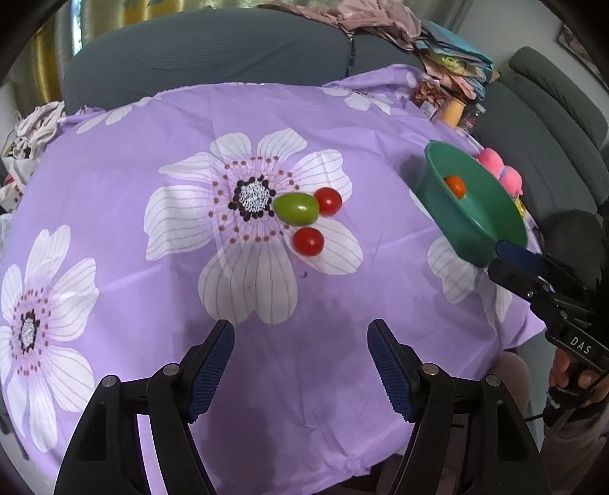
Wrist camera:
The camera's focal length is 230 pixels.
> I need to know if point (359, 136) is closer than 0.24 m to the camera.
(A) No (B) Yes
(A)
> Identify the one closer to the camera: point (434, 348) or point (414, 419).
(A) point (434, 348) (B) point (414, 419)
(B)
> Which is nearer to us in this shot, point (392, 300) or point (351, 115)?
(A) point (392, 300) (B) point (351, 115)
(A)
> What's farther from the viewpoint: point (322, 435) or point (458, 271)?
(A) point (458, 271) (B) point (322, 435)
(A)
> So how far is point (434, 348) from point (322, 435)?
(A) 0.07 m (B) 0.13 m
(B)
